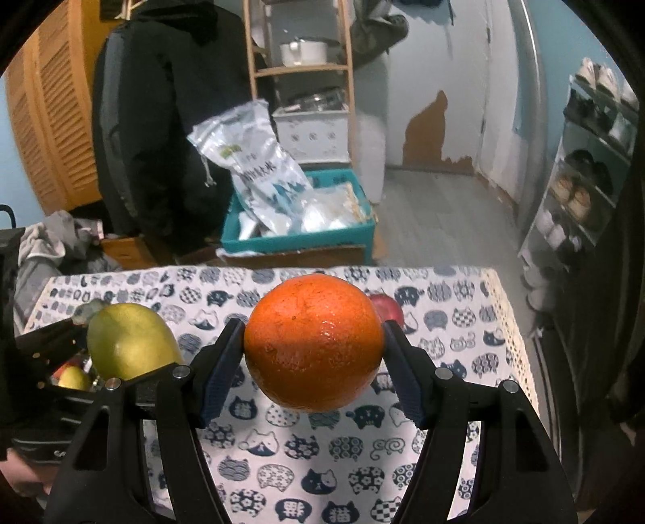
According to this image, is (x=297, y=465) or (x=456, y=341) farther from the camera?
(x=456, y=341)

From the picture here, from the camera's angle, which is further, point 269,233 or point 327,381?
point 269,233

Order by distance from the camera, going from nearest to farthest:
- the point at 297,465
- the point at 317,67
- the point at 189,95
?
the point at 297,465 < the point at 189,95 < the point at 317,67

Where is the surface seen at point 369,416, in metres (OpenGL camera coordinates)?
(0.073, -0.194, -0.261)

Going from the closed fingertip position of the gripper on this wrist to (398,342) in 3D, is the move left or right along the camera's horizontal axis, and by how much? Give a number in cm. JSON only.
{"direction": "right", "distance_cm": 3.4}

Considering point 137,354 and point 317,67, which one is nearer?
point 137,354

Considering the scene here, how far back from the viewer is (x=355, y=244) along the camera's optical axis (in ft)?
1.829

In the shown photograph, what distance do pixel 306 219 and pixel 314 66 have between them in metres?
0.462

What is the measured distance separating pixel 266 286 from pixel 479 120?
173.1cm

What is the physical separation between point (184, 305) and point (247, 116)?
1.551ft

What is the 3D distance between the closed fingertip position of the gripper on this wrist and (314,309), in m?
0.037

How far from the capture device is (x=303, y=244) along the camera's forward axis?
0.544 m

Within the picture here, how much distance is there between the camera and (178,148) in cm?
54.2

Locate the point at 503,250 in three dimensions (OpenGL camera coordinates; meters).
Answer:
(0.912, 0.047, -0.924)

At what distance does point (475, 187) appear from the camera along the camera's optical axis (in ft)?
4.407

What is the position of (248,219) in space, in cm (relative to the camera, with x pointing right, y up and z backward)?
(-16.7, 10.9, -63.3)

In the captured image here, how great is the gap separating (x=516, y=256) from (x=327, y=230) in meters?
1.000

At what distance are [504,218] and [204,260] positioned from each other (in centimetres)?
153.2

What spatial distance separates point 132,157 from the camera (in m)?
0.463

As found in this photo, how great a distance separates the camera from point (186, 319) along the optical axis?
0.362 m

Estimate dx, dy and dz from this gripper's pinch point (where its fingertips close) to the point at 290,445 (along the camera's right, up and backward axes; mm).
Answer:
(-26, -186, -110)

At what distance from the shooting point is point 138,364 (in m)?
0.111

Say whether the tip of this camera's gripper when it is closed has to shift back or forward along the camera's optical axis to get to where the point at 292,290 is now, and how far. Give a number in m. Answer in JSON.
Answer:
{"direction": "back", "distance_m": 0.022}

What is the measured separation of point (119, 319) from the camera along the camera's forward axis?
4.76 inches

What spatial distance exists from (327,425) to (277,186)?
51.5 cm

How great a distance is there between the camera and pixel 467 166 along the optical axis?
144.0 cm

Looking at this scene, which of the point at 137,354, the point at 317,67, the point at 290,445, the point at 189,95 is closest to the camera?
the point at 137,354
